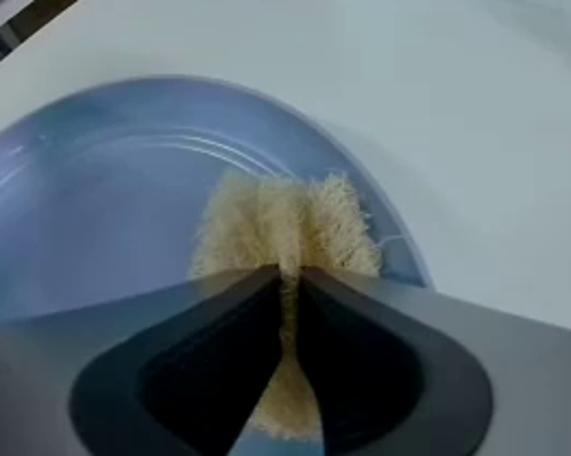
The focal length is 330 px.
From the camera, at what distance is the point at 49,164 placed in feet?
0.533

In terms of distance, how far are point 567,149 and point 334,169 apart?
13.3 cm

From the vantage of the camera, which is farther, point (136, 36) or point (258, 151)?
point (136, 36)

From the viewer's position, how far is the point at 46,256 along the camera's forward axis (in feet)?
0.517

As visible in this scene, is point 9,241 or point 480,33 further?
point 480,33

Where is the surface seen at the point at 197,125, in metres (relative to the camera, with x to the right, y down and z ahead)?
(-0.045, -0.049, 0.155)

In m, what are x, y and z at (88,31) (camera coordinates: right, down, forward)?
(-0.190, -0.167, 0.240)

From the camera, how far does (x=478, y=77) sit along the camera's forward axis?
16.7cm

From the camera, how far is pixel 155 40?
0.219 metres

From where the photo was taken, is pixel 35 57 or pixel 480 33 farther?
pixel 35 57

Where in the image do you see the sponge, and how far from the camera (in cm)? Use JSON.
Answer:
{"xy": [286, 223], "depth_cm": 12.7}

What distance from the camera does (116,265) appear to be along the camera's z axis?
0.154 m

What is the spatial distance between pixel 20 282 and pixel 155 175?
0.306ft

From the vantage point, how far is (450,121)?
0.160 meters

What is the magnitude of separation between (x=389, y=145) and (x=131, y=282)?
0.461ft

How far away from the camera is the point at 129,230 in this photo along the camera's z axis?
0.158 metres

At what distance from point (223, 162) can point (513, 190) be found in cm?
14.1

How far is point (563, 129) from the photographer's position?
14.7 centimetres
